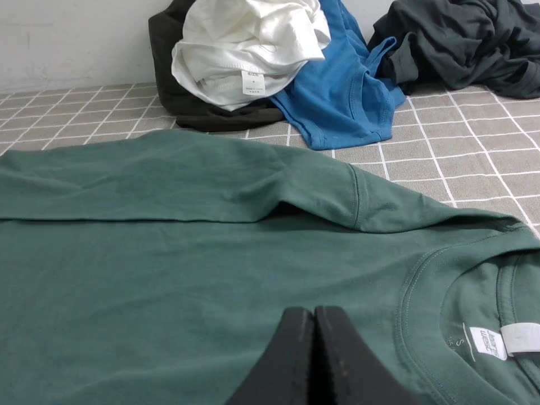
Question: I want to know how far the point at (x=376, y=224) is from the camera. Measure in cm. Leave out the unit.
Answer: 40.1

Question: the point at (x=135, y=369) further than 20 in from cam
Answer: no

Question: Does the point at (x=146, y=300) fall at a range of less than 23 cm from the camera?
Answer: no

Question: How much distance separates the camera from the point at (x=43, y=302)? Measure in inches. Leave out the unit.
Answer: 14.9

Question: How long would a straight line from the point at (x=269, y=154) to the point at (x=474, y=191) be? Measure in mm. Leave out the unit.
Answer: 186

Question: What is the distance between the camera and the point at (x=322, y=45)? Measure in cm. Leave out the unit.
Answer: 60.3

